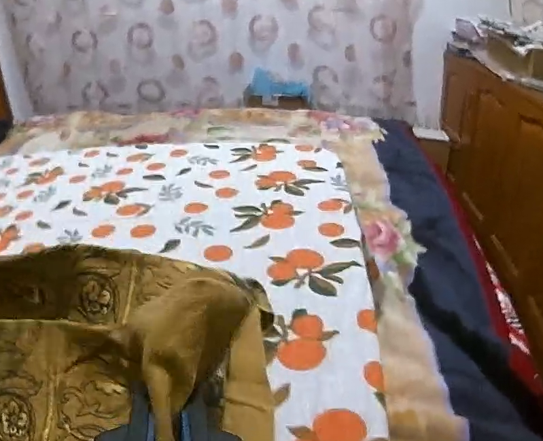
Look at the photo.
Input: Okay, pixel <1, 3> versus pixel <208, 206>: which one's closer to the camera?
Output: pixel <208, 206>
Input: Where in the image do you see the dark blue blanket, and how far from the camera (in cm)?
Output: <448, 272>, 73 cm
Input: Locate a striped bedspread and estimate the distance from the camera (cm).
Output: not in the image
